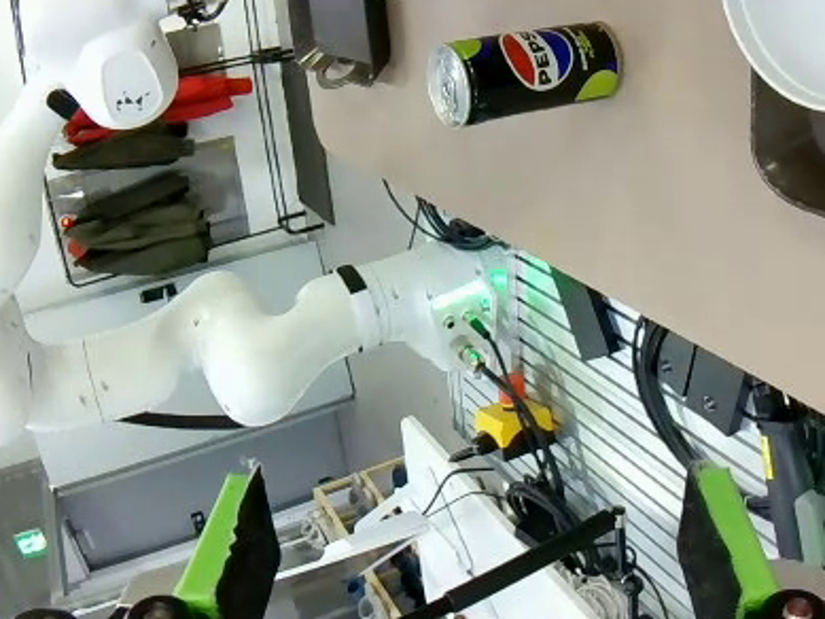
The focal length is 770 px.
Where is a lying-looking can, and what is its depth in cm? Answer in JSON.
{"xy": [524, 71], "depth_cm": 44.7}
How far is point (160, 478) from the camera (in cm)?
417.2
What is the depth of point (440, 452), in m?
1.259
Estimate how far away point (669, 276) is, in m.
0.496
